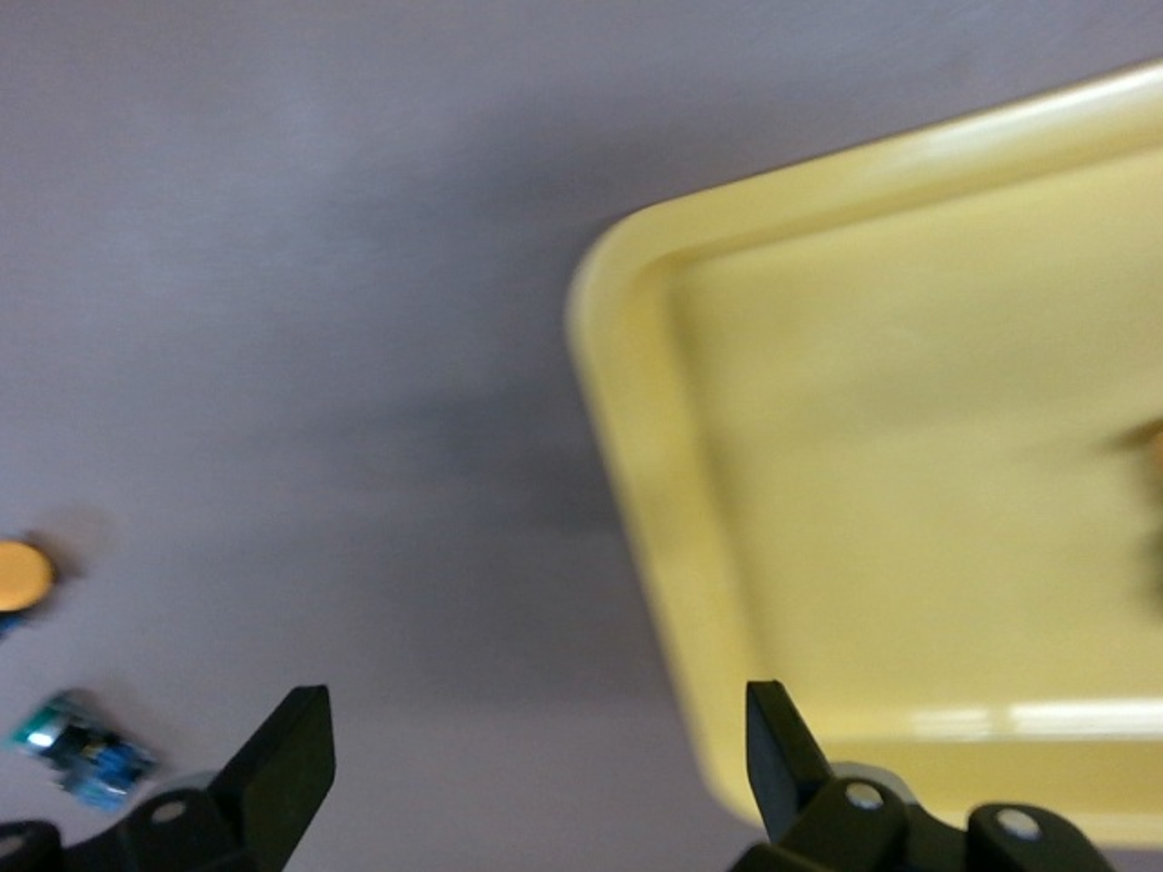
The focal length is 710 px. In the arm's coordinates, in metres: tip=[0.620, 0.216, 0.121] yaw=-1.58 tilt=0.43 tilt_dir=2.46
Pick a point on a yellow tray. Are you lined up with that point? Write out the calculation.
Yellow tray: pixel (869, 364)
Going straight down, the gripper lands at: (627, 490)
Gap right in the image ≈ 0.077 m
Gap up in the image ≈ 0.045 m
Image right, in the arm's axes = (cos(yaw), sin(yaw)) = (cos(-1.58), sin(-1.58)) = (-0.009, -1.000)
Image up, in the arm's axes = (-sin(yaw), cos(yaw)) = (1.000, -0.009)
Move = gap right · image right + gap up · image up = 0.077 · (-0.009, -1.000) + 0.045 · (1.000, -0.009) = (0.044, -0.077) m
Goal = tip + move = (0.620, 0.216) + (0.044, -0.077) = (0.664, 0.139) m
Length of the move = √(0.044² + (-0.077)²) = 0.089 m
Lined up (within 0.02 m)? 0.089 ≥ 0.02, so no
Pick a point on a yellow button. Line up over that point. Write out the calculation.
Yellow button: pixel (26, 571)
Going straight down, the gripper lands at: (627, 490)
Gap right in the image ≈ -0.334 m
Gap up in the image ≈ -0.100 m
Image right, in the arm's axes = (cos(yaw), sin(yaw)) = (cos(-1.58), sin(-1.58)) = (-0.009, -1.000)
Image up, in the arm's axes = (-sin(yaw), cos(yaw)) = (1.000, -0.009)
Move = gap right · image right + gap up · image up = -0.334 · (-0.009, -1.000) + (-0.100) · (1.000, -0.009) = (-0.097, 0.335) m
Goal = tip + move = (0.620, 0.216) + (-0.097, 0.335) = (0.523, 0.551) m
Length of the move = √((-0.097)² + 0.335²) = 0.349 m
Lined up already (within 0.02 m)? 0.349 ≥ 0.02, so no
